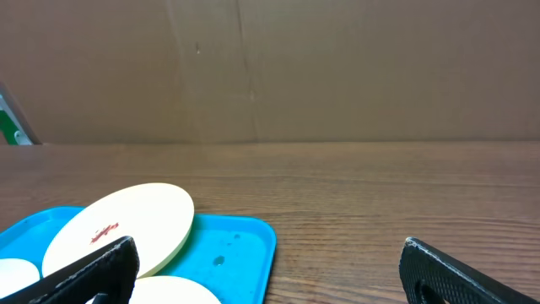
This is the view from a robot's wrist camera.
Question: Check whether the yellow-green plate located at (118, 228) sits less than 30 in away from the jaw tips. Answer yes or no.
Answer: yes

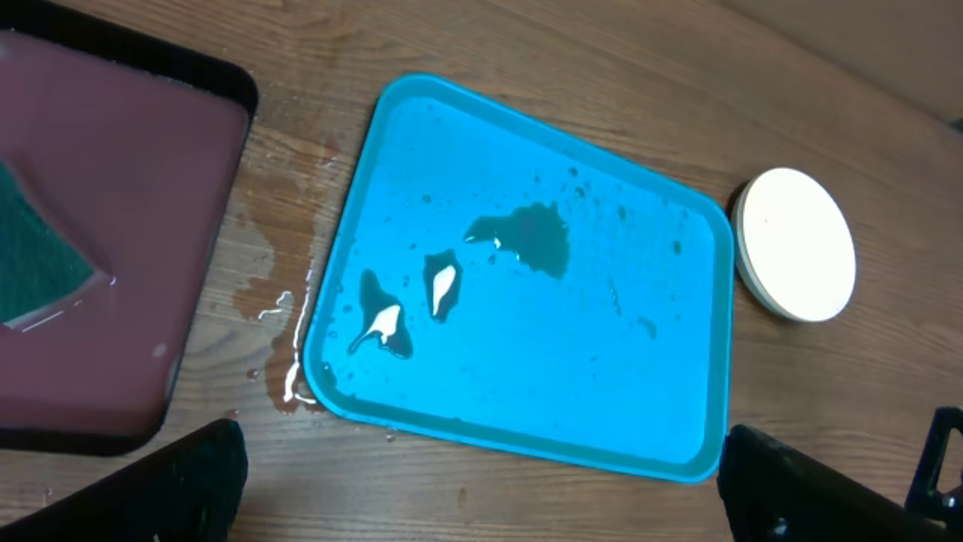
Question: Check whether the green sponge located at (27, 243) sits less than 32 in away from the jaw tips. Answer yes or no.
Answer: yes

